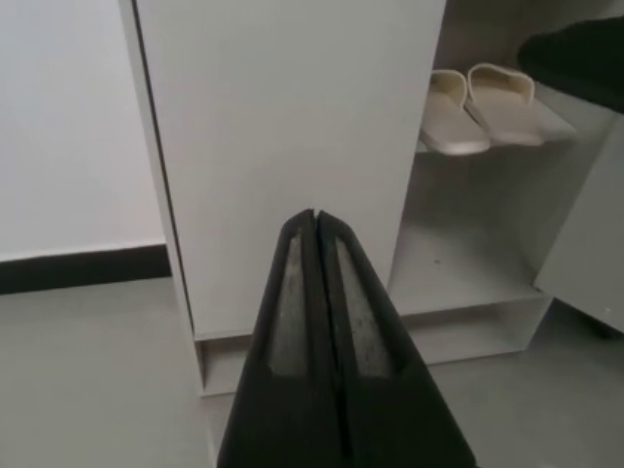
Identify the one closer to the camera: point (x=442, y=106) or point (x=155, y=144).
point (x=155, y=144)
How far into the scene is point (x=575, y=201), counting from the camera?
0.56 metres
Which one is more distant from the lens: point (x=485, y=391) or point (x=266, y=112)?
point (x=485, y=391)
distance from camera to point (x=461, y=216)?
0.73 metres
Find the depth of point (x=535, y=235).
0.65 metres
